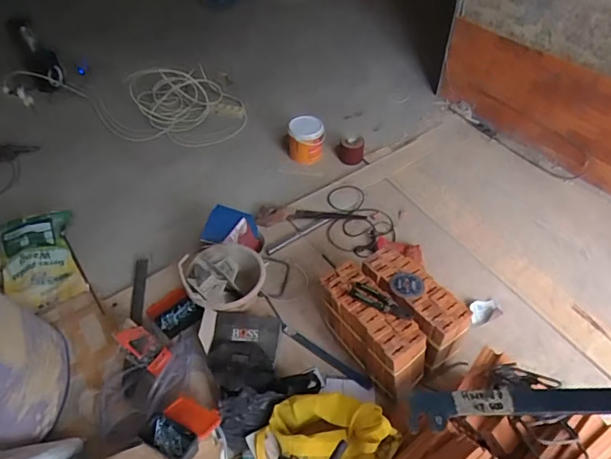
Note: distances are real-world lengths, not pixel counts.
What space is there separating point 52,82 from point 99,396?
1726mm

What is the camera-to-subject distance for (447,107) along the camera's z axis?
2377 millimetres

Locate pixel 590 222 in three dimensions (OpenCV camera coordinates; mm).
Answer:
(1130, -27, 1873)

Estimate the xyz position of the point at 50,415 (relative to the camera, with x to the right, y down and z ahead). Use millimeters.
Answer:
(-694, 506, 1266)

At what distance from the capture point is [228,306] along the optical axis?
4.777ft

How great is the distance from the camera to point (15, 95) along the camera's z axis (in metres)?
2.377

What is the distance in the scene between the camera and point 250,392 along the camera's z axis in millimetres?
1245

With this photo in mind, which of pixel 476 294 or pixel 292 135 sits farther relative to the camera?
pixel 292 135

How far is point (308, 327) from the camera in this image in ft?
5.112

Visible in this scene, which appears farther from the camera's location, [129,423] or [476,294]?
[476,294]

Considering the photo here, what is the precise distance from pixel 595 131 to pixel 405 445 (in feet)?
5.053

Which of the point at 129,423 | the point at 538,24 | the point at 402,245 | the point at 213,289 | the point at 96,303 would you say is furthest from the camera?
the point at 538,24

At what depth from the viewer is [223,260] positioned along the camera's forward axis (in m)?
1.415

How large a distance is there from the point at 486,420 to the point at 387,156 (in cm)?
129.8

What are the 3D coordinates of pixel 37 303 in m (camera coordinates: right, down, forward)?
(-0.944, 0.259, 1.634)

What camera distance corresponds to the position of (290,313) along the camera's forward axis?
158.7 centimetres

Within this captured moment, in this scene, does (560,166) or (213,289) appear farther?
(560,166)

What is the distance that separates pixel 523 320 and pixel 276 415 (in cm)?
88.9

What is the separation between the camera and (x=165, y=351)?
1.387 meters

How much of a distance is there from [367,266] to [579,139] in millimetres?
1212

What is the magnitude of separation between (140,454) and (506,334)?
44.89 inches

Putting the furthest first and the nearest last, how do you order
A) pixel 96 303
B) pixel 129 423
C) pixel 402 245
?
pixel 402 245
pixel 96 303
pixel 129 423

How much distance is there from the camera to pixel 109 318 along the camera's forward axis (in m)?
1.589
